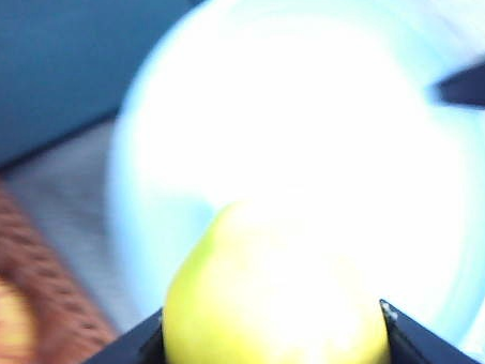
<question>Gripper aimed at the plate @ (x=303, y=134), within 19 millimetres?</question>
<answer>no</answer>
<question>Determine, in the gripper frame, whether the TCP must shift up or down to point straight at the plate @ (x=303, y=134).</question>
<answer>up</answer>
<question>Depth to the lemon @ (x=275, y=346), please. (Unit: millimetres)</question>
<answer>91 millimetres</answer>
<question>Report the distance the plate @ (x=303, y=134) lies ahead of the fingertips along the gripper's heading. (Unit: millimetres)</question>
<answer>114 millimetres</answer>
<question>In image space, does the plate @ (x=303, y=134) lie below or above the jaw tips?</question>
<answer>above</answer>
